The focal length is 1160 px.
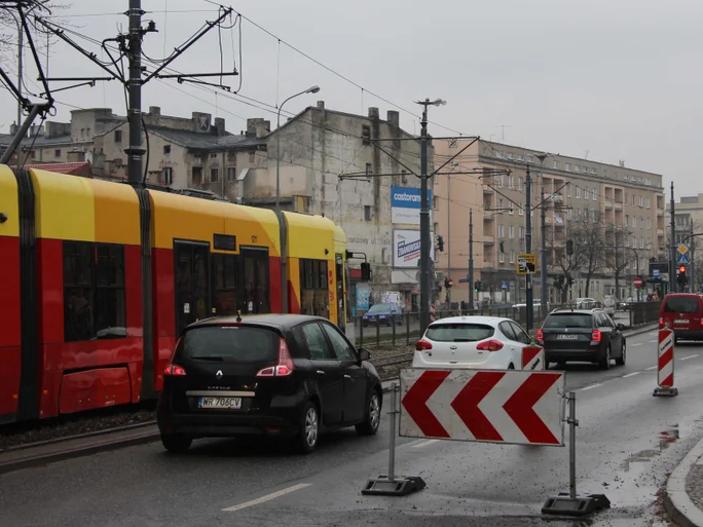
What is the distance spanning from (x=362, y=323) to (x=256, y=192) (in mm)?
43707

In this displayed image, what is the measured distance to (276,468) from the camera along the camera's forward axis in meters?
12.0

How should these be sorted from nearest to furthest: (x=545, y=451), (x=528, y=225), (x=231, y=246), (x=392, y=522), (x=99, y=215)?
(x=392, y=522) < (x=545, y=451) < (x=99, y=215) < (x=231, y=246) < (x=528, y=225)

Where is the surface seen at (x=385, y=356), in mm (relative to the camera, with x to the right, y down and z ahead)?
(944, 2547, 31753)

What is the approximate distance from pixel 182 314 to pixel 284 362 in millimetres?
5490

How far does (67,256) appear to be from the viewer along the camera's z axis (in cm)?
1510

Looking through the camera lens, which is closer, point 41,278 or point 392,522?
point 392,522

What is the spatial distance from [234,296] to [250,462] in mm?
7312

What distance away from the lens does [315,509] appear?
956 cm

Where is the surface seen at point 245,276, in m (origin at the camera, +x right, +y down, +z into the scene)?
(-1.80, 0.22, 19.94)

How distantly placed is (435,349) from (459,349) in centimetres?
44

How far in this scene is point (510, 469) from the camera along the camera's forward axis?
11.9 m

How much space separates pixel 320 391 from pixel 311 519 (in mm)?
4132

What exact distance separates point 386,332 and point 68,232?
90.9 ft

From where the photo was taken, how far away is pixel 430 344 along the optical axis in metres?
20.5

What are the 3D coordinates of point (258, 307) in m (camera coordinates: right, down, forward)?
(-1.62, 0.77, 20.48)

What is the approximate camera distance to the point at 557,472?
462 inches

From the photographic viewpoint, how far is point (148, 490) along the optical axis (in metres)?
10.6

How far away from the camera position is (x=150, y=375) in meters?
17.0

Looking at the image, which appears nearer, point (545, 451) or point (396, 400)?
point (396, 400)

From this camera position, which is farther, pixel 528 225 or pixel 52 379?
pixel 528 225

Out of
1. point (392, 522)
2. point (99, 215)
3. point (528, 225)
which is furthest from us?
point (528, 225)

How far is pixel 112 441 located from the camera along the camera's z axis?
1407cm
